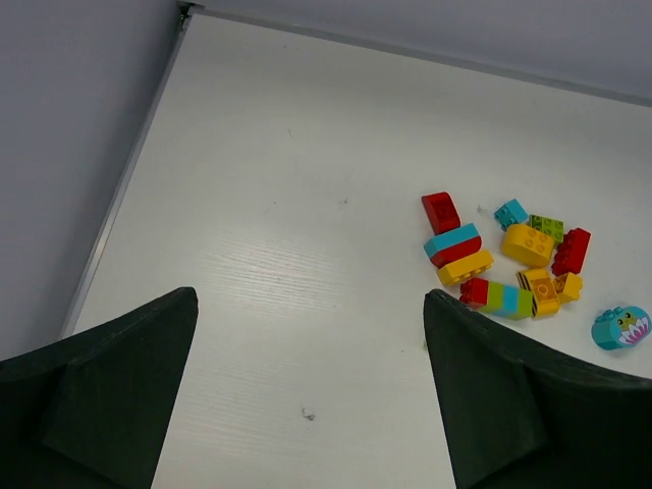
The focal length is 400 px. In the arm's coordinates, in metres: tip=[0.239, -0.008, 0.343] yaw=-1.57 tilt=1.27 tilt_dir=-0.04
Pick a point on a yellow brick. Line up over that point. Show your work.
Yellow brick: at (472, 265)
Going straight down, the gripper lands at: (286, 372)
Error right in the picture ≈ 0.222 m
Error up in the picture ≈ 0.126 m
Picture right, in the arm's axes = (cos(yaw), sin(yaw)) = (cos(-1.57), sin(-1.57)) = (0.001, -1.000)
Picture up, in the arm's axes = (-sin(yaw), cos(yaw)) = (1.000, 0.001)
Move = error right * picture right + error up * picture up = 0.222 * (0.001, -1.000) + 0.126 * (1.000, 0.001) = (0.126, -0.222) m
Goal = tip + move = (0.239, -0.008) + (0.126, -0.222) = (0.365, -0.230) m
Length of the move = sqrt(0.126^2 + (-0.222)^2) = 0.255 m
Lined up to begin with (within 0.02 m)? 0.255 >= 0.02, so no
